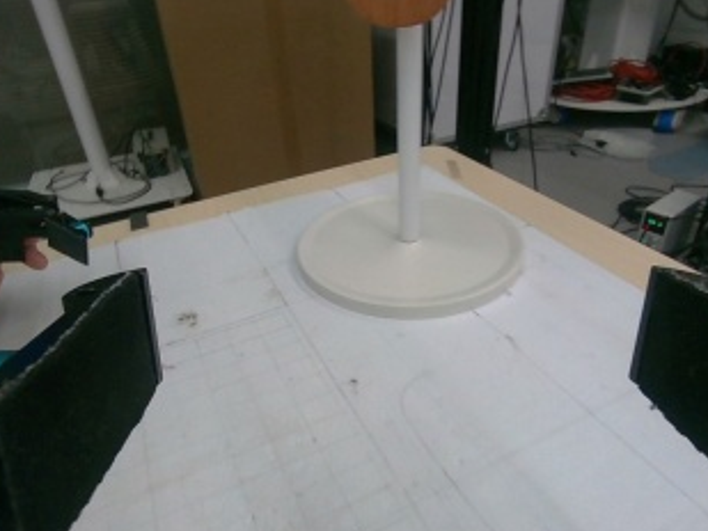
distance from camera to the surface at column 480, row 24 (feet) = 4
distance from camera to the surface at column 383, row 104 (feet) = 8
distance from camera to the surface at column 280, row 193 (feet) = 2
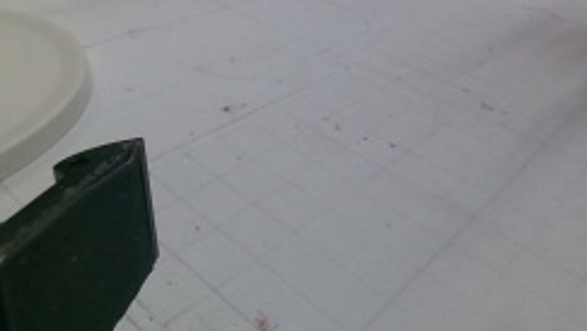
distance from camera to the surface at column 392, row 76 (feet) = 1
